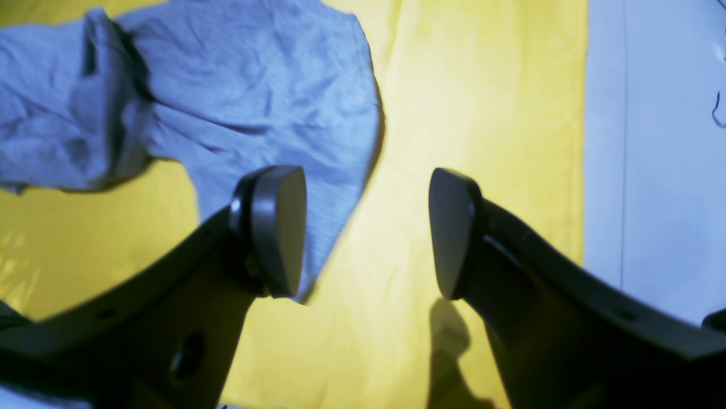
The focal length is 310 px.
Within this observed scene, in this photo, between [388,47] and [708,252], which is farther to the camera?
[388,47]

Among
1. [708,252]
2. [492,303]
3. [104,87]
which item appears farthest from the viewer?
[104,87]

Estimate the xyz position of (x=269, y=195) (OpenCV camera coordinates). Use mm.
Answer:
(-26, -3, 85)

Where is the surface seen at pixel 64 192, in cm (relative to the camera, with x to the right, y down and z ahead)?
(-37.5, -1.6, 38.4)

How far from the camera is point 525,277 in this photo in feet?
0.226

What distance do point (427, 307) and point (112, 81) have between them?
0.434 meters

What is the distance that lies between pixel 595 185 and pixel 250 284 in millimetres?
335

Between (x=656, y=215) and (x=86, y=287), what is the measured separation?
59.0 centimetres

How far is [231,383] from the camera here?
0.963 feet

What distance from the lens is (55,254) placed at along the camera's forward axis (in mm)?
361

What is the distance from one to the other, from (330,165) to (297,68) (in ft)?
0.460

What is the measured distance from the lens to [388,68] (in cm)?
36.7

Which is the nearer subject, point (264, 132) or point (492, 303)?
point (492, 303)

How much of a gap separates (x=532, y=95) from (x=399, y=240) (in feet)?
0.698

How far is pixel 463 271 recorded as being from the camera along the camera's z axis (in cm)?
9.0

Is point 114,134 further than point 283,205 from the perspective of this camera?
Yes

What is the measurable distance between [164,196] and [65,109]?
16.9 cm

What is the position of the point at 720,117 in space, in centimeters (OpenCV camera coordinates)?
(35.8, -8.8, 30.5)

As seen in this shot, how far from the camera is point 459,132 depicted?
333 millimetres

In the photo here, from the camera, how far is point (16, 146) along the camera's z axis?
1.309 ft

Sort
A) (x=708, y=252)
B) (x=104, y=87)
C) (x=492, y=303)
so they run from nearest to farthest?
(x=492, y=303)
(x=708, y=252)
(x=104, y=87)

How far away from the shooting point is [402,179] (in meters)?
0.326

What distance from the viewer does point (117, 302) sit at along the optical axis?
0.056m
